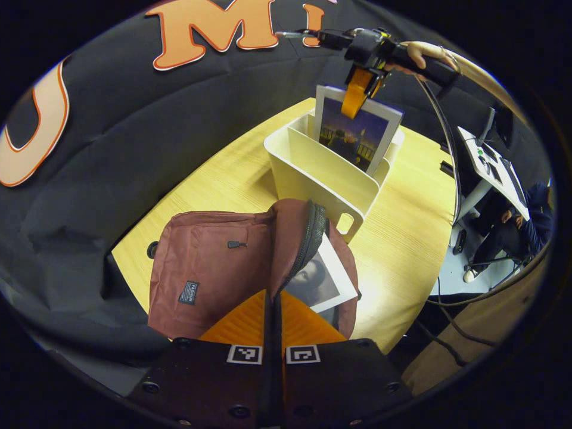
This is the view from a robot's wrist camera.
How far back from the spot at [325, 96] is the spot at [263, 203] along the optical axis?
[A] 20.1 cm
[B] 14.3 cm
[A]
From where this photo was taken, how far away is the spot at [372, 269]?
[A] 17.8 cm
[B] 8.4 cm
[C] 37.7 cm
[C]
Guess how far the spot at [164, 98] is from the lens.
[A] 25.9 cm
[B] 4.2 cm
[C] 14.1 cm
[D] 7.7 cm
[A]
Tell me the distance from the camera to the spot at [317, 153].
[A] 74.7 cm
[B] 37.3 cm
[C] 149.8 cm
[B]
how far away is the spot at [216, 285] from the camera in this shot
[A] 174.4 cm
[B] 96.6 cm
[C] 29.7 cm
[D] 53.5 cm
[C]
So how far away from us is the spot at [417, 172] in this picture?
[A] 53.3 cm
[B] 79.3 cm
[C] 35.8 cm
[A]
If you stretched a string from the spot at [317, 153] straight to the spot at [372, 269], how long would it be?
[A] 50.4 cm
[B] 30.6 cm
[C] 82.8 cm
[B]
